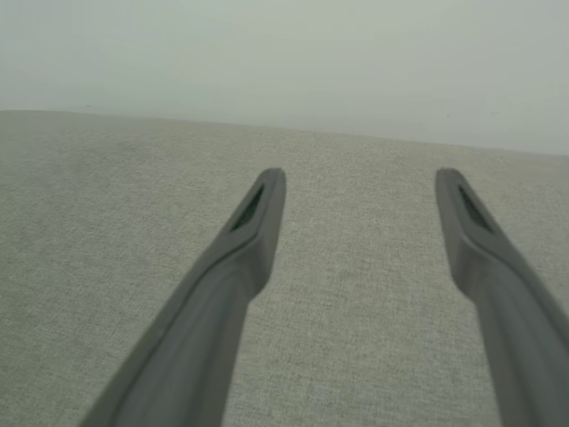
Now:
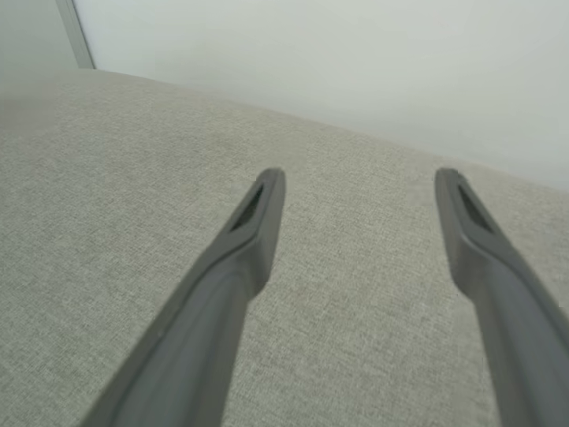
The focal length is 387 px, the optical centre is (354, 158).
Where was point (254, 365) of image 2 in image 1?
[171, 282]
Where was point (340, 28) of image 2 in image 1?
[222, 40]
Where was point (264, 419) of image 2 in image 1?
hidden
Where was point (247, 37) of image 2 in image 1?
[139, 59]
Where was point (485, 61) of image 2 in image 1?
[347, 51]
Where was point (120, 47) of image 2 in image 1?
[11, 87]
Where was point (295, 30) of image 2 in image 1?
[183, 46]
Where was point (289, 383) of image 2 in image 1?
hidden
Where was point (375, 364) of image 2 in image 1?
hidden
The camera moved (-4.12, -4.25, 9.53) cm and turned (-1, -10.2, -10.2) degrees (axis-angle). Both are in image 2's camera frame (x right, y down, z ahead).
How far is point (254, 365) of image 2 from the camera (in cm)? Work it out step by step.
Same point in image 1: (171, 282)
Lens distortion: small
Without the rotation = (171, 282) rotated by (1, 10.2, 10.2) degrees = (233, 241)
Parallax in y = 241 - 365 = -124 px
Pixels from centre = 241 - 158 = 83 px
Depth = (focal length * move down - pixels from centre * move ahead) / parallax = (387 * (-4.25) - 83 * 9.53) / (-124) = (-1644.75 - 790.99) / (-124) = -2435.74 / (-124) = 19.6 cm
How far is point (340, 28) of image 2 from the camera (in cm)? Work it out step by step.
Same point in image 1: (222, 40)
Lens distortion: small
Without the rotation = (222, 40) rotated by (1, 10.2, 10.2) degrees = (317, 22)
Parallax in x = 317 - 340 = -23 px
Pixels from centre = 317 - 354 = -37 px
Depth = (focal length * move right - pixels from centre * move ahead) / parallax = (387 * (-4.12) - (-37) * 9.53) / (-23) = (-1594.44 - (-352.61)) / (-23) = -1241.83 / (-23) = 54.0 cm
